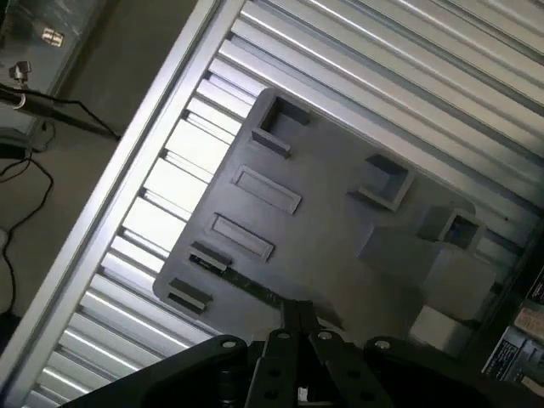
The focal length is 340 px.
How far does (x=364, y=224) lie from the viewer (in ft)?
0.956

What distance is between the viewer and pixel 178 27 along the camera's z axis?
3.549 feet

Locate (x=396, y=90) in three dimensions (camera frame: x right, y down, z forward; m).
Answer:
(0.112, -0.105, 0.297)

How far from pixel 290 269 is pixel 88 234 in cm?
18.3

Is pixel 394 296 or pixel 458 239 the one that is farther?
pixel 394 296

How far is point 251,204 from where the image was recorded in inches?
11.39

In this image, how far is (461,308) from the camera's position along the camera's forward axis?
0.155 metres

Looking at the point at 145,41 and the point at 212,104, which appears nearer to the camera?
the point at 212,104

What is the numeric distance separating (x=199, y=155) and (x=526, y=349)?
12.71 inches

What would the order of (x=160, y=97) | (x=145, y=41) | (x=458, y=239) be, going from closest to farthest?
1. (x=458, y=239)
2. (x=160, y=97)
3. (x=145, y=41)

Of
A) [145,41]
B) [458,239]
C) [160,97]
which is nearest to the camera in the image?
[458,239]

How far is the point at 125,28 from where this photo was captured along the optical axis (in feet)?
3.532

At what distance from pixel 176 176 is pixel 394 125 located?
0.199 meters

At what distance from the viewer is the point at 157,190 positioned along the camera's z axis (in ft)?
0.971

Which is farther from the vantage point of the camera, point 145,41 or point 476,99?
point 145,41

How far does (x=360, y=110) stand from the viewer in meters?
0.297

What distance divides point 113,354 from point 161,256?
0.098 metres

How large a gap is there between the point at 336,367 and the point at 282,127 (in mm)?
233

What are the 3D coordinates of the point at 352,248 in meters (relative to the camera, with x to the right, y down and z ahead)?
(0.071, 0.035, 0.292)

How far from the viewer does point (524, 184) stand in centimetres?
29.7

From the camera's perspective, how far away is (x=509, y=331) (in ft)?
0.926

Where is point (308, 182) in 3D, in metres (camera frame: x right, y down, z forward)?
(0.032, -0.022, 0.290)

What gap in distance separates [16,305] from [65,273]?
110.7 cm
